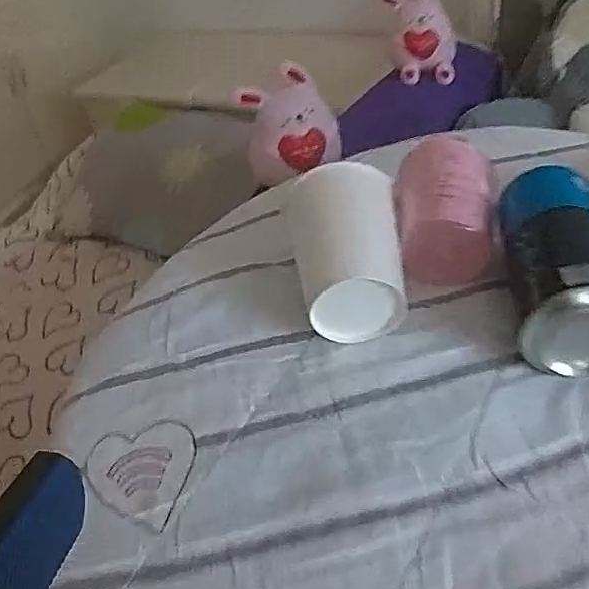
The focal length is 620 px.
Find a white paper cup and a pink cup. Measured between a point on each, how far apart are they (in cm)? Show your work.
White paper cup: pixel (341, 206), depth ≈ 35.0 cm
Pink cup: pixel (447, 183), depth ≈ 35.8 cm
Offset across the image ≈ 6.4 cm
Depth offset = 35.8 - 35.0 = 0.8 cm
Distance = √(offset across the image² + depth offset²) = √(6.4² + 0.8²) = 6.4 cm
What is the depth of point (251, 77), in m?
1.369
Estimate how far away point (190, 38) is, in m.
1.734
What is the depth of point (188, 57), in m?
1.578
